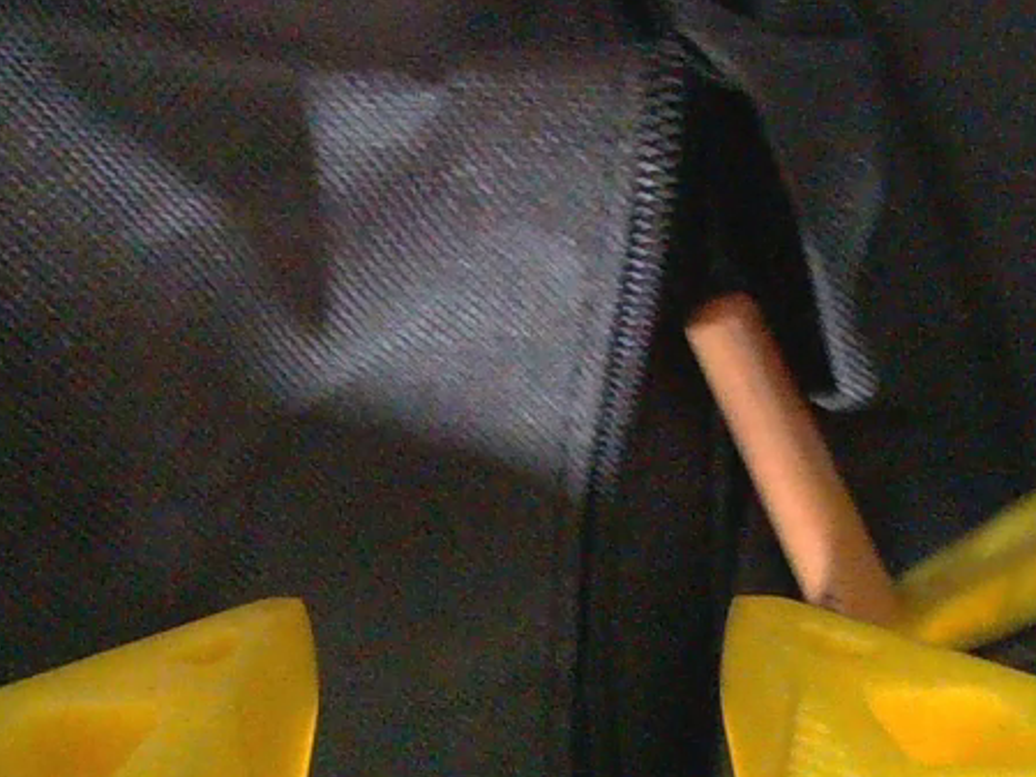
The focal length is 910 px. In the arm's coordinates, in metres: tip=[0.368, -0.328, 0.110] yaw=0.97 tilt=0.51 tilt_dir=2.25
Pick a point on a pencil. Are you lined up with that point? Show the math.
Pencil: pixel (781, 459)
Spot straight below the gripper: (482, 570)
Offset right in the picture ≈ 0.039 m
Offset up in the picture ≈ 0.015 m
Picture right, in the arm's axes = (cos(yaw), sin(yaw)) = (cos(0.97), sin(0.97)) = (0.565, 0.825)
Picture up, in the arm's axes = (-sin(yaw), cos(yaw)) = (-0.825, 0.565)
Move = offset right × picture right + offset up × picture up = 0.039 × (0.565, 0.825) + 0.015 × (-0.825, 0.565) = (0.010, 0.041) m
Target = tip + move = (0.368, -0.328) + (0.010, 0.041) = (0.378, -0.287) m
Length of the move = √(0.010² + 0.041²) = 0.042 m
Lined up (within 0.02 m)? 0.042 ≥ 0.02, so no
